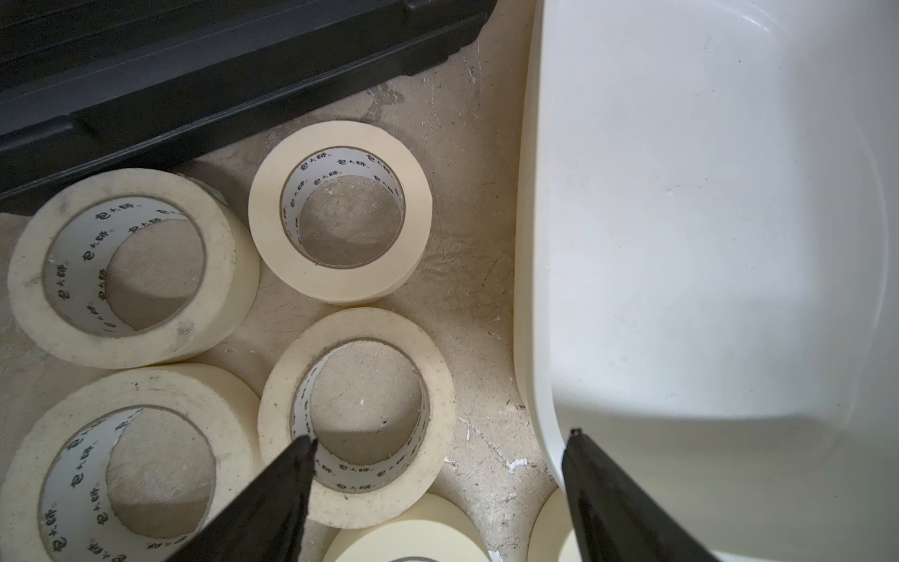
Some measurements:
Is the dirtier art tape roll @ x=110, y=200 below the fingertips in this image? No
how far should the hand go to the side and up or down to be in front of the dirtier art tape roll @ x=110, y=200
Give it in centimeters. Left: 19.8 cm, up: 4.2 cm
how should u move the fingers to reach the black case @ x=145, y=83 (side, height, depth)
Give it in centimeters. Left: 15.9 cm, up: 9.8 cm, forward: 12.9 cm
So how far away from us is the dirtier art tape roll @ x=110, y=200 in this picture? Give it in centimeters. 18.5 cm
